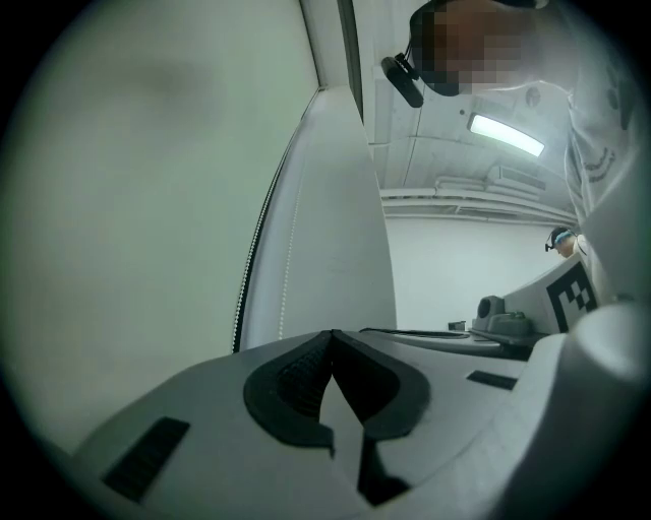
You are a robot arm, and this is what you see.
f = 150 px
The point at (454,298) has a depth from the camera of 1.4 m.
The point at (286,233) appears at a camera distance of 0.3 m.
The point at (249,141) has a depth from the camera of 0.2 m.
